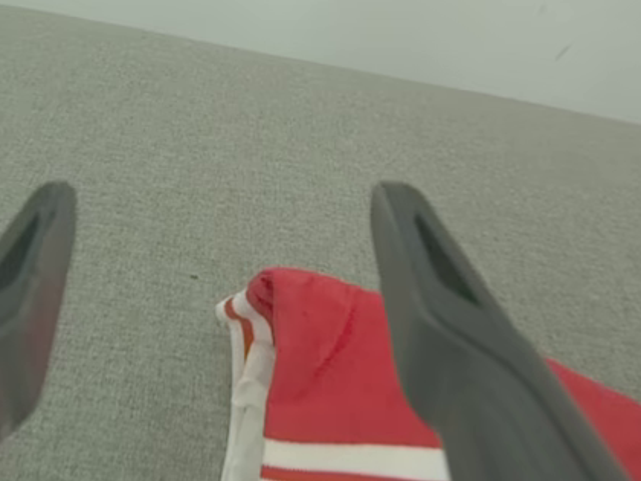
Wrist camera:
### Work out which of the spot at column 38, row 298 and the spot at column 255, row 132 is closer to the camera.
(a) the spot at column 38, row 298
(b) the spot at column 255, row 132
(a)

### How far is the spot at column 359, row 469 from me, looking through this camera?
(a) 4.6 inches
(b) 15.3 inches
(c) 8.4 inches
(c)

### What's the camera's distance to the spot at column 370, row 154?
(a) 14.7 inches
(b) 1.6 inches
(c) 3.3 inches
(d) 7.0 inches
(a)

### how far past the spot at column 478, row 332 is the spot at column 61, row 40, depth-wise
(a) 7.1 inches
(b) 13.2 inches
(b)

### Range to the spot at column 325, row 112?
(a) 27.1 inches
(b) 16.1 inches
(b)

